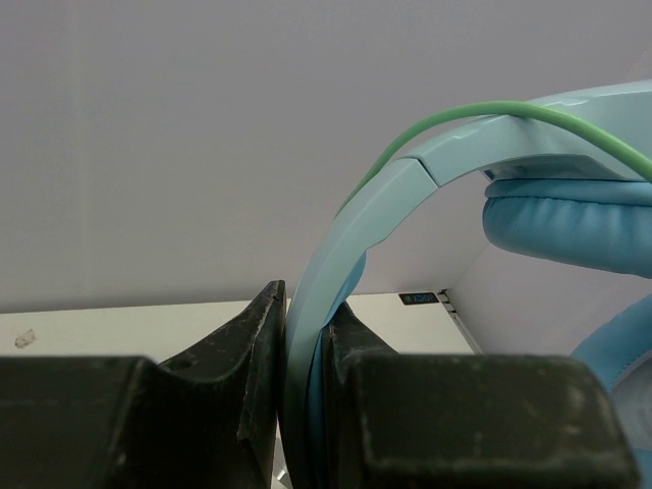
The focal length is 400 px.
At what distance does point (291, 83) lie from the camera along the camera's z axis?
506mm

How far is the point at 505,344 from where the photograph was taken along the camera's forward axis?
2.912 feet

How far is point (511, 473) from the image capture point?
0.091 feet

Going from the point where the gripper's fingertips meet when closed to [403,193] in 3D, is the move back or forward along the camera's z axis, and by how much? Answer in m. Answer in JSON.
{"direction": "back", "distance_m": 0.050}

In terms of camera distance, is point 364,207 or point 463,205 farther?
point 463,205

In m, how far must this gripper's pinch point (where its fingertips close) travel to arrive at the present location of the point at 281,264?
0.605

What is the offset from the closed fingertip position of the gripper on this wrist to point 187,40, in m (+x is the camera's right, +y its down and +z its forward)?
(-0.138, -0.245, 0.286)

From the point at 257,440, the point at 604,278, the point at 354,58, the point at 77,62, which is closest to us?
the point at 257,440

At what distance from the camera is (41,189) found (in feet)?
1.646

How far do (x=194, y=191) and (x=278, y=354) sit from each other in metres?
0.506

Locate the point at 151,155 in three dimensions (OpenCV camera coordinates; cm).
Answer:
(-21.7, -12.0, 51.6)

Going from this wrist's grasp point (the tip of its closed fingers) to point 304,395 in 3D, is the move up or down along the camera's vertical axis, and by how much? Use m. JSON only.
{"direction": "down", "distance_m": 0.022}

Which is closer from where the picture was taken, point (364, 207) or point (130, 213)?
point (364, 207)

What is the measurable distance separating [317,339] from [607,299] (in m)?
0.798

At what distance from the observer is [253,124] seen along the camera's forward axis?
0.531 metres

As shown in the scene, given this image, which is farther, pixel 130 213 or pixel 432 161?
pixel 130 213

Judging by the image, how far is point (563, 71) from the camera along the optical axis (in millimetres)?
633

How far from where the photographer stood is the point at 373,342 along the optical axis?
8.8 cm

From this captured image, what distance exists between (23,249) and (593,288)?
93.9 cm

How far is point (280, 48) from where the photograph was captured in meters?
0.472

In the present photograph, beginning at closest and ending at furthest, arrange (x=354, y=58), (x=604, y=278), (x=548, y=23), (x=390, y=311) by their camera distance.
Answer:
(x=354, y=58) → (x=548, y=23) → (x=604, y=278) → (x=390, y=311)

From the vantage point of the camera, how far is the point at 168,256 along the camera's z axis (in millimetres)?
649

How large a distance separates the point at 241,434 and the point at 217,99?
1.601 feet

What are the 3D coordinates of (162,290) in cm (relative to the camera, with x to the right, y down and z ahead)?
(-27.4, 7.5, 70.1)

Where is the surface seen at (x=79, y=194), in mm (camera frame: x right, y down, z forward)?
(-314, -71, 522)

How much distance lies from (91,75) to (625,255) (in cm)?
49.9
